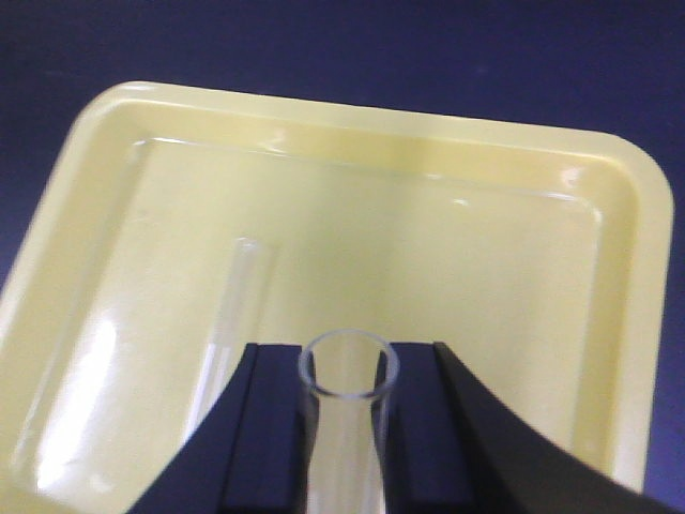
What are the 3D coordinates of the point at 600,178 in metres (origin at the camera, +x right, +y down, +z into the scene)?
(0.123, -0.030, 0.253)

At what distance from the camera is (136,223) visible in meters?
0.329

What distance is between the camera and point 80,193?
31.8cm

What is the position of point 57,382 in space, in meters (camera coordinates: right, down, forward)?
(-0.163, 0.081, 0.307)

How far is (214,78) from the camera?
13.74 inches

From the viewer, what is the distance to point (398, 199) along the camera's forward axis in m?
0.293

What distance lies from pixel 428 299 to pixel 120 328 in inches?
7.03

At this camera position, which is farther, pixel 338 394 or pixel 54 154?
pixel 54 154

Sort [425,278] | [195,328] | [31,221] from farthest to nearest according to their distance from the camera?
[31,221] → [195,328] → [425,278]

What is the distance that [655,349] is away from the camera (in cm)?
21.8

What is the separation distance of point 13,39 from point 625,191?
1.417ft

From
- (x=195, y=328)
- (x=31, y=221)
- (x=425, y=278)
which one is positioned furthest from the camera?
(x=31, y=221)

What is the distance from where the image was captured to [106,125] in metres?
0.326

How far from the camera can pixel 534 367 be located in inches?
9.95

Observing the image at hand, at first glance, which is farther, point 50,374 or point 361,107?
point 50,374

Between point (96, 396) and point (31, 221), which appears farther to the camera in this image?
point (31, 221)

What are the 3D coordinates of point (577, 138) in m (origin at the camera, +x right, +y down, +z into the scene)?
(0.111, -0.049, 0.252)

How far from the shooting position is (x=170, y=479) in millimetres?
75

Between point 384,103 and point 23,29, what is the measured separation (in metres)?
0.294

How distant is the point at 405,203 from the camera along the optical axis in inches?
11.47

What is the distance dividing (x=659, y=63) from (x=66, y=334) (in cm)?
36.5

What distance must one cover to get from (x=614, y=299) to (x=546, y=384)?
0.165 feet

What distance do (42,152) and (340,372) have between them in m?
0.339
